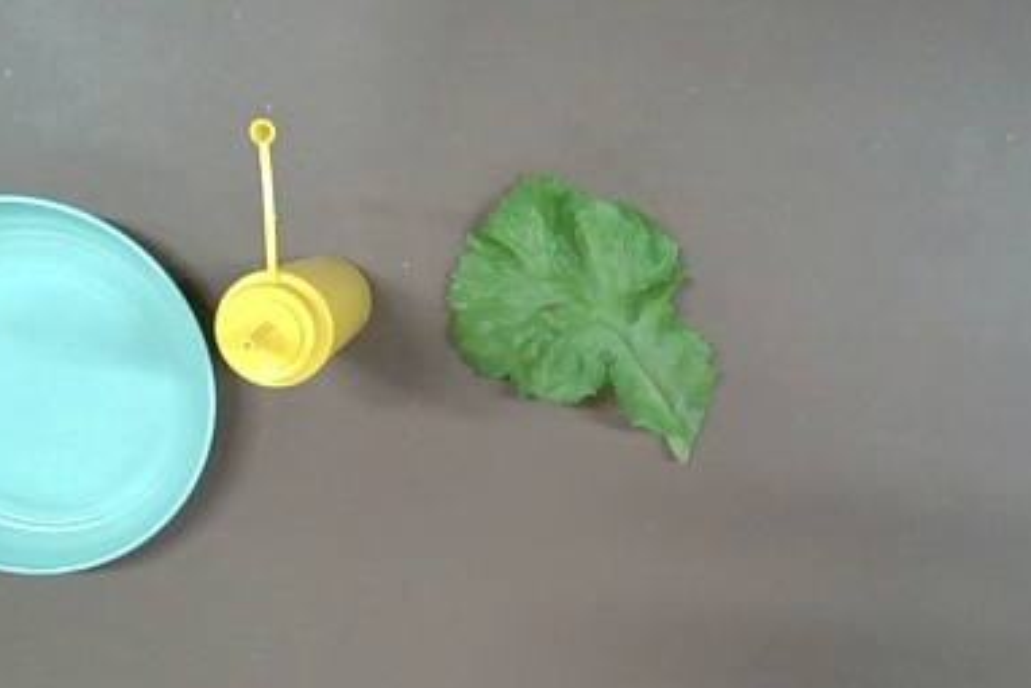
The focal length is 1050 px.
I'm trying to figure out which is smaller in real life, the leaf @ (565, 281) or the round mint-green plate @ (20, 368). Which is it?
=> leaf
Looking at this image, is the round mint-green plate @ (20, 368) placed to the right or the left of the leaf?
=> left
